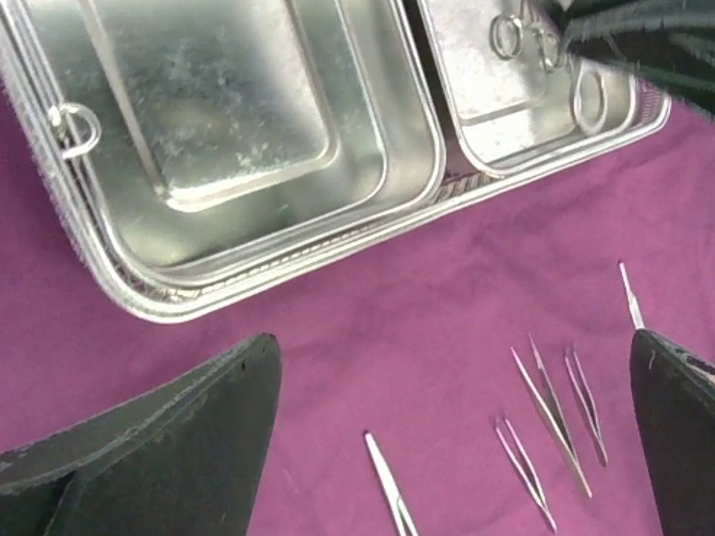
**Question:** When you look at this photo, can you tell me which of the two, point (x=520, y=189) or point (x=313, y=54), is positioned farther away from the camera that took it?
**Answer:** Point (x=520, y=189).

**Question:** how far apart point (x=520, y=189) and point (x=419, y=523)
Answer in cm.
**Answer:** Roughly 21.5 centimetres.

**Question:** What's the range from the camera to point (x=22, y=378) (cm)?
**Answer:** Roughly 27.2 centimetres.

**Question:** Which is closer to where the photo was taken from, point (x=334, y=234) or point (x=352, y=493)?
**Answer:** Point (x=334, y=234).

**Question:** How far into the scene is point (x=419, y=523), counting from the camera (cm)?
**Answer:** Roughly 36.1 centimetres.

